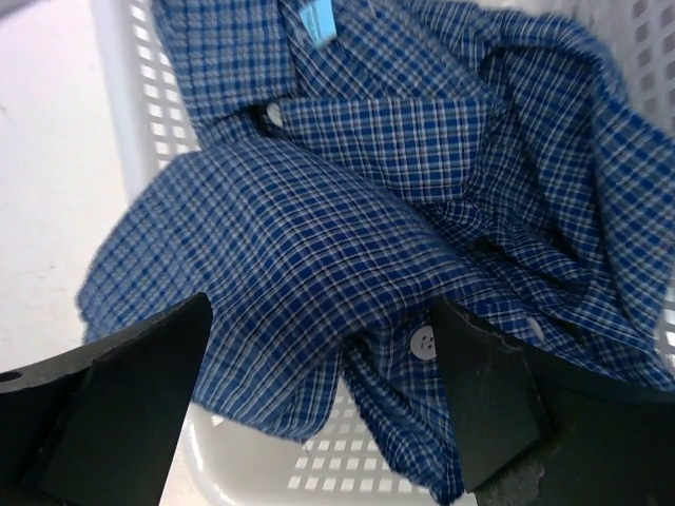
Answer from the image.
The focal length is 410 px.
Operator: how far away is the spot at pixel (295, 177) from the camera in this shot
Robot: approximately 17.3 cm
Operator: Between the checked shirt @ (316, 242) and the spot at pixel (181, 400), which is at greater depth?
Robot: the checked shirt @ (316, 242)
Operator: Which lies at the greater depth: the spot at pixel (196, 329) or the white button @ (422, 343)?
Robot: the white button @ (422, 343)
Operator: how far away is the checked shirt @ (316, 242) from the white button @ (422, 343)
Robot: approximately 5.4 cm
